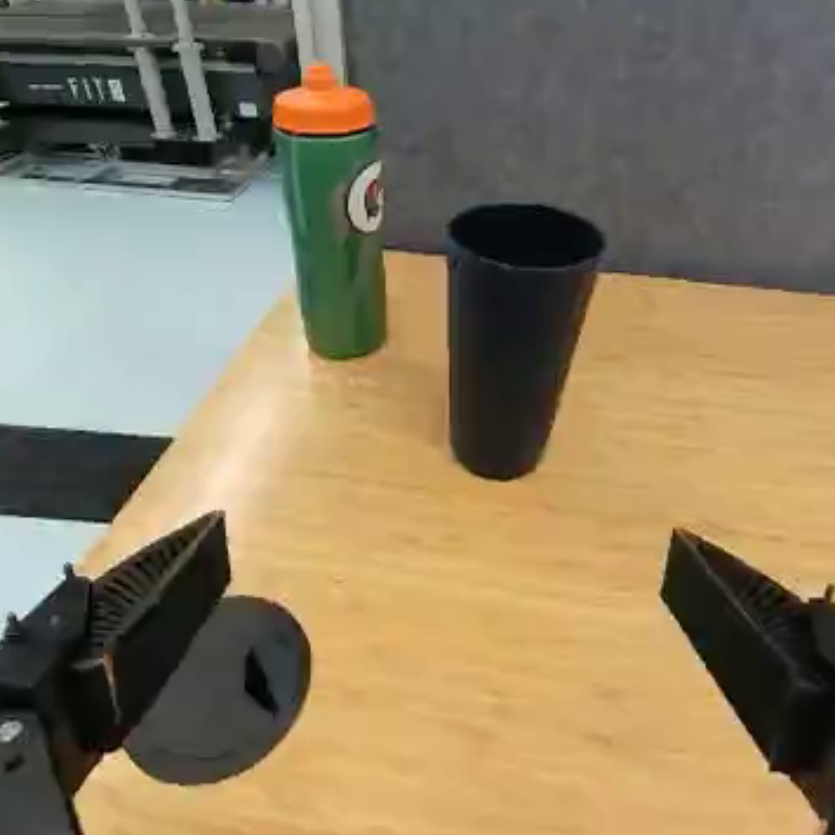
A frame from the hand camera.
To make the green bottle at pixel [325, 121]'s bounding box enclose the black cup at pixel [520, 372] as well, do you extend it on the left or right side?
right

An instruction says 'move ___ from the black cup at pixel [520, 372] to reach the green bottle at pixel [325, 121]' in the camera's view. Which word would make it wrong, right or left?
right

